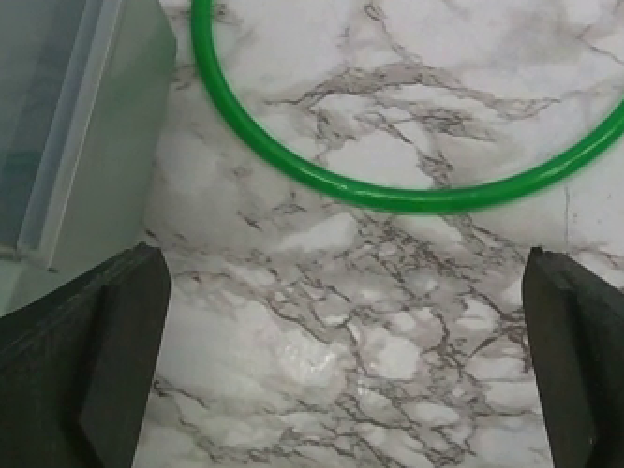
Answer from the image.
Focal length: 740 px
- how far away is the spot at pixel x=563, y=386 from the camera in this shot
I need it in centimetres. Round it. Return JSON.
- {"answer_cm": 12}
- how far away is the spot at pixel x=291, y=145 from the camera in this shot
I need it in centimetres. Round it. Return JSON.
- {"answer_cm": 40}
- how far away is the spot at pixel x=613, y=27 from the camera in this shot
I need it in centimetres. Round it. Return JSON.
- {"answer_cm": 39}
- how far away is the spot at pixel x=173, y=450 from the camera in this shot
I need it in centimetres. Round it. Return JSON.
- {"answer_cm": 37}
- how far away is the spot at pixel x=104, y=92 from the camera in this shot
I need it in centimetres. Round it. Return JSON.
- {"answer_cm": 31}
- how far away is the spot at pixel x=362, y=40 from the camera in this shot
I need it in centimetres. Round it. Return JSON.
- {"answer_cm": 41}
